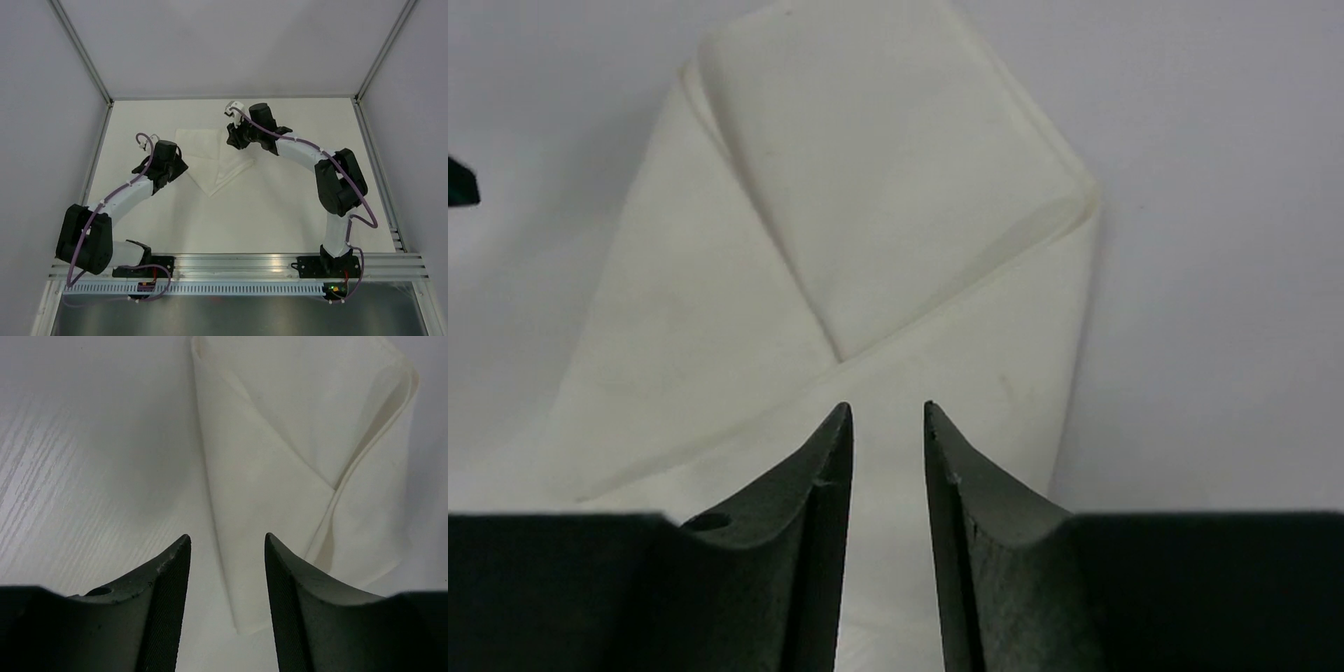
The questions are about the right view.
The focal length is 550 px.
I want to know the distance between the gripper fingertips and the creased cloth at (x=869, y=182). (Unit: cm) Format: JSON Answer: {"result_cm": 16.1}
